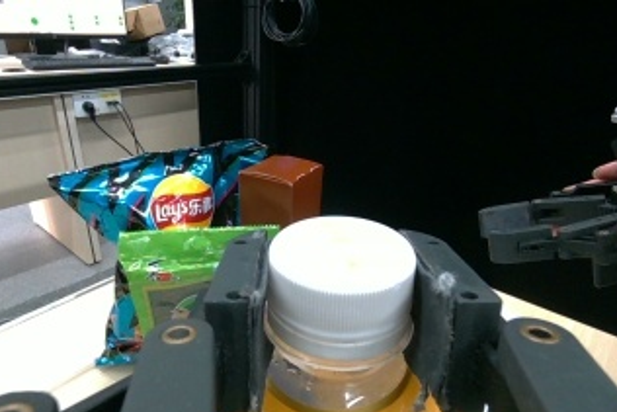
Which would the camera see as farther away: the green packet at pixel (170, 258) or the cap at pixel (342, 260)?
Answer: The green packet
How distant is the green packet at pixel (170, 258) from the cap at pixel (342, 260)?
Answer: 24.5 centimetres
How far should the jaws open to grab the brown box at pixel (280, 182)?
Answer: 6.7 centimetres
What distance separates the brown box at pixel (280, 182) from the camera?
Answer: 31.8 centimetres
